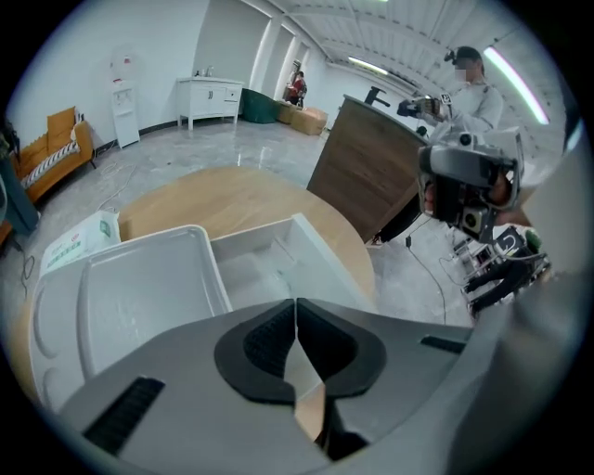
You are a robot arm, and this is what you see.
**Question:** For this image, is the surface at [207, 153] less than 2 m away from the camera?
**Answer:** yes

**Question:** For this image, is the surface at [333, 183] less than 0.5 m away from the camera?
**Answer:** no

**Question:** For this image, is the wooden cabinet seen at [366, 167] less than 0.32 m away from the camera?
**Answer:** no

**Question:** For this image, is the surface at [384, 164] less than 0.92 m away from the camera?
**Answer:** yes

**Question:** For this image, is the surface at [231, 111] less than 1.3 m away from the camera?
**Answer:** no

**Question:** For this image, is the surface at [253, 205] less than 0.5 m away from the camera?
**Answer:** yes

